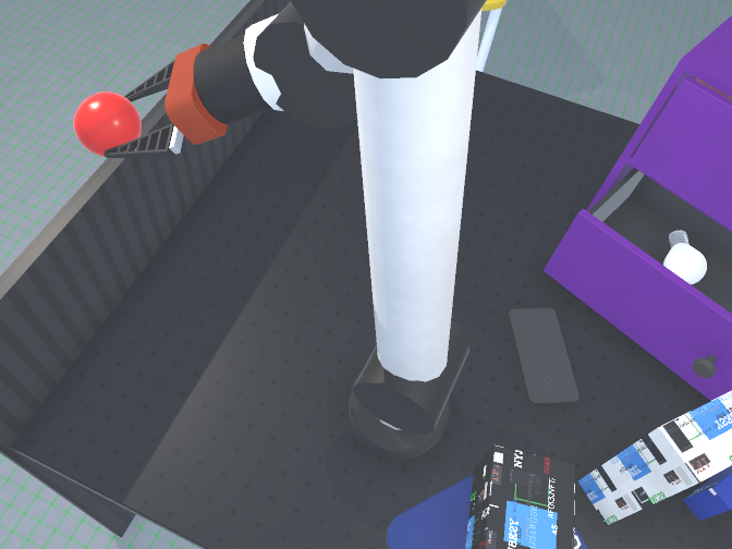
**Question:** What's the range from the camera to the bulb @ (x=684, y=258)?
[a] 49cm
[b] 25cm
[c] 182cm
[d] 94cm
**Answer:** d

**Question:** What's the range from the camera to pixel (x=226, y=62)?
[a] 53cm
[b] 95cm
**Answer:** a

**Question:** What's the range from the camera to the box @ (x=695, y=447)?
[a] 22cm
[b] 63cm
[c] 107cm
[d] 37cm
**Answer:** b

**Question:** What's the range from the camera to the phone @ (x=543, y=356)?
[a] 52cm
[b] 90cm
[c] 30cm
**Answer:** b

